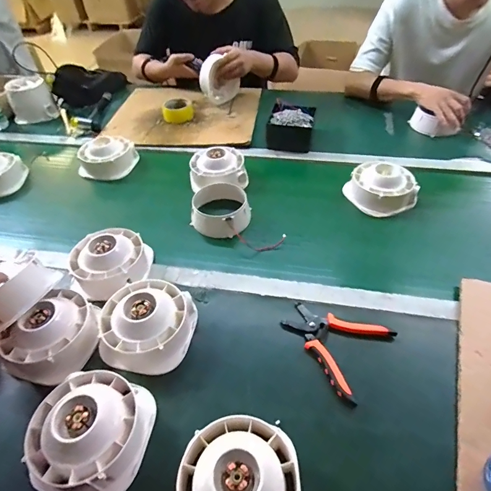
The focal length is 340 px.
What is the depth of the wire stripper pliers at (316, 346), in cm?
52.5
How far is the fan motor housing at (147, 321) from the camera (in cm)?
52.8
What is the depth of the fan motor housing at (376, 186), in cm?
76.5
